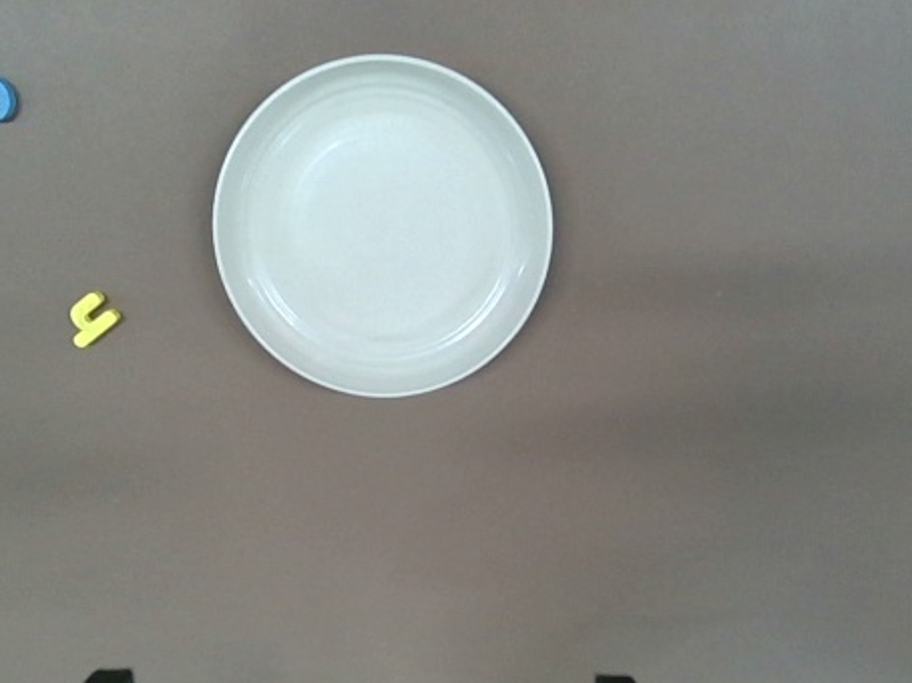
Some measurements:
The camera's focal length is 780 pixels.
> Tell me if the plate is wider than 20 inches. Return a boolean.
false
